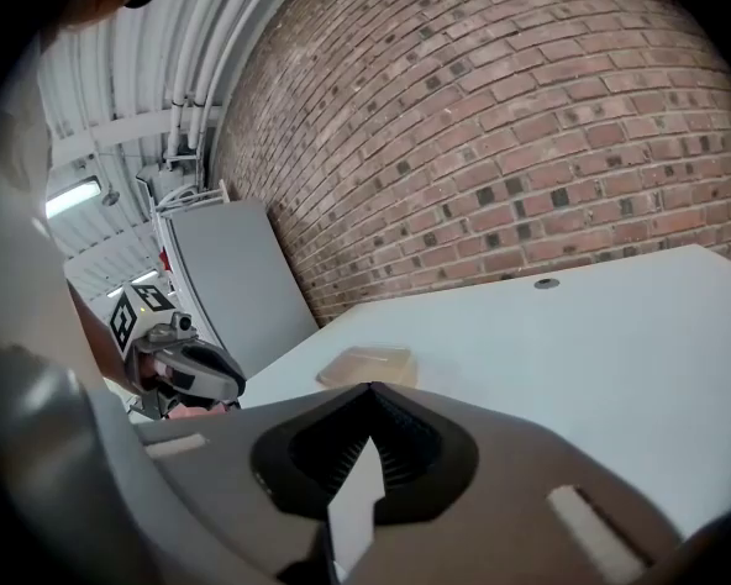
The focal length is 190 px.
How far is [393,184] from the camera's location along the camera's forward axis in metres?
0.534

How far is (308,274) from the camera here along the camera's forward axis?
3.407 feet

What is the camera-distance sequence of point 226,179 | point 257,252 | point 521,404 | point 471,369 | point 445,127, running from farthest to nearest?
point 226,179
point 257,252
point 445,127
point 471,369
point 521,404

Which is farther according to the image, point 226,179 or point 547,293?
point 226,179

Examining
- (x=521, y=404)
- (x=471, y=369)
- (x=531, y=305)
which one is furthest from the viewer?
(x=531, y=305)

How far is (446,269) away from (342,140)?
584mm

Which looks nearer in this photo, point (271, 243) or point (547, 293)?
point (547, 293)

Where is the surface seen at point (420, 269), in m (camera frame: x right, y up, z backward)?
(0.183, 0.077, -0.605)

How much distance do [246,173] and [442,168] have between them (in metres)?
1.316

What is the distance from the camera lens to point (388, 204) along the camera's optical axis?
57.4 centimetres

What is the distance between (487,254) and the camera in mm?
452

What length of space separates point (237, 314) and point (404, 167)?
90.1 cm

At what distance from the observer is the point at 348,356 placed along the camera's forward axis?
33.7 cm

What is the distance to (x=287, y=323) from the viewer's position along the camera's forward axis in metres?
0.948

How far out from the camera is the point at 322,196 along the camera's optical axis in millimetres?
733

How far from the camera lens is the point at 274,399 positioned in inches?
14.75

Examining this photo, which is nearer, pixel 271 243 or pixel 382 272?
pixel 382 272

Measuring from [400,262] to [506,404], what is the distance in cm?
53.6

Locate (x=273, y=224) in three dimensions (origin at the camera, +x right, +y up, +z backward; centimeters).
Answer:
(-57.1, 42.2, -106.1)

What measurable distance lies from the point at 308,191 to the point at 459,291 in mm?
752

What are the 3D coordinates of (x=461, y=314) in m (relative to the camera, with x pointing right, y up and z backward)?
(0.216, -0.049, -0.390)

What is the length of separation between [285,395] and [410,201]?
617 millimetres

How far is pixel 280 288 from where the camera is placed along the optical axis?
958 mm
